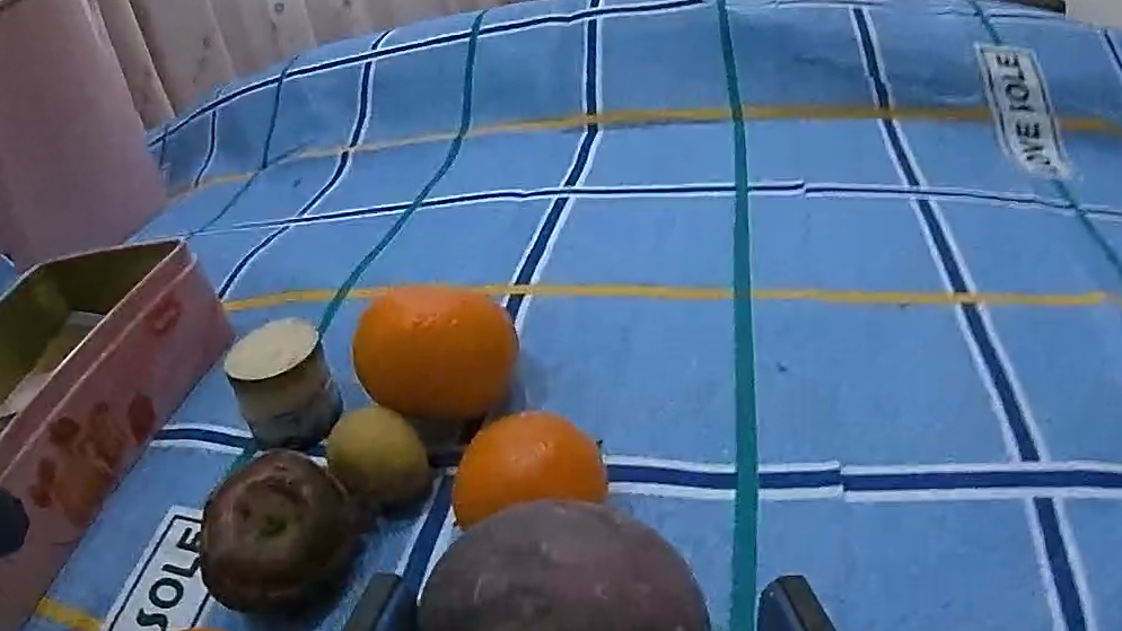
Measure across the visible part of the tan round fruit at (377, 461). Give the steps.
True span ~ 2.6 cm
Edge pixels: (360, 409), (392, 505)
Span in pixels = sqrt((392 - 360)**2 + (505 - 409)**2) = 101 px
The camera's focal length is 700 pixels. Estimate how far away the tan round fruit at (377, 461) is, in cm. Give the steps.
Depth = focal length * true span / span in pixels = 700 * 2.6 / 101 = 18.0 cm
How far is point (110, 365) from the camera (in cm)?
20.2
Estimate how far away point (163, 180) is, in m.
0.445
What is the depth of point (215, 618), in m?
0.159
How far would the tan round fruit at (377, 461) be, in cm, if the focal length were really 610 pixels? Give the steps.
Depth = focal length * true span / span in pixels = 610 * 2.6 / 101 = 15.7 cm
